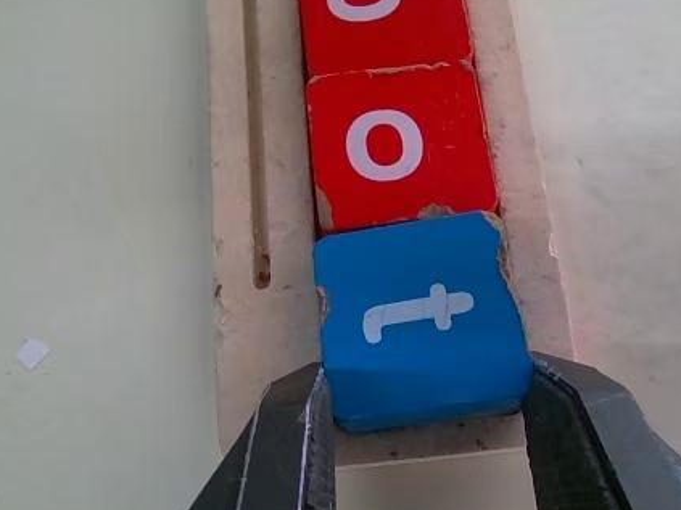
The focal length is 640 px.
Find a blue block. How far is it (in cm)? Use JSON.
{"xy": [422, 337], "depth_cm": 9.7}
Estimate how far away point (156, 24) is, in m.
0.138
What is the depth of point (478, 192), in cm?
10.6
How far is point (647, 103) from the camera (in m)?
0.127
